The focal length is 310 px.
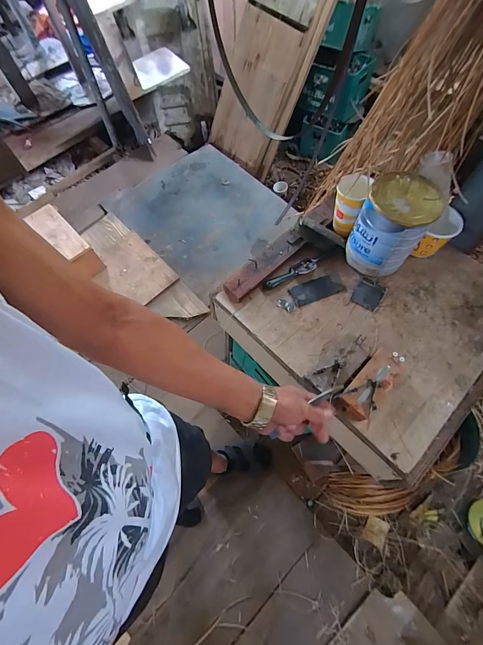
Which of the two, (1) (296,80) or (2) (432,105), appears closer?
(2) (432,105)

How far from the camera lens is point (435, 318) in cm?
61.4

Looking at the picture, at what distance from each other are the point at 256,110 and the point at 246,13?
0.420 meters

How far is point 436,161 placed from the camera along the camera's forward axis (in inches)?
21.42

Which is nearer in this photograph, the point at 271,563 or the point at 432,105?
the point at 432,105

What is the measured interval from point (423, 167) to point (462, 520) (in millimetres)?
1331

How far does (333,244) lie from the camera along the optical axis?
2.241 ft

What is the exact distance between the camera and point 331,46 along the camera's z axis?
1.646 m

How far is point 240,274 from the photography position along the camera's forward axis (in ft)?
2.115

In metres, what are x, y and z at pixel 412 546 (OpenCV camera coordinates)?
(0.640, 0.838, 1.146)

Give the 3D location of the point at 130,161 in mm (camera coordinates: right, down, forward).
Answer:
(-718, -1038, 1982)

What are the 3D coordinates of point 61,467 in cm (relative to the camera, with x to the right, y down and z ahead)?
(-12.5, 10.1, 21.3)

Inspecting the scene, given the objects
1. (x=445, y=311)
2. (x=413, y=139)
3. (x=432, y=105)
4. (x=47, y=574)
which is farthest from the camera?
(x=445, y=311)

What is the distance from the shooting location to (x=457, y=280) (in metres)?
0.649

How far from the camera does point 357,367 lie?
1.807 ft

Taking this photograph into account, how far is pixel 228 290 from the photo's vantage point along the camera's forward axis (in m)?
0.634

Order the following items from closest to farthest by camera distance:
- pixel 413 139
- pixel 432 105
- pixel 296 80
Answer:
pixel 432 105
pixel 413 139
pixel 296 80

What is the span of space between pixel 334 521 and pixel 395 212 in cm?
113.6

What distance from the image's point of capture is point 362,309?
0.627m

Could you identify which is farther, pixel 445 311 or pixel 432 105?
pixel 445 311

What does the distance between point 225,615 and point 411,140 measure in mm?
1448

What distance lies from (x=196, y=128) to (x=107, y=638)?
2455 millimetres

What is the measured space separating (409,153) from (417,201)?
9.9 cm
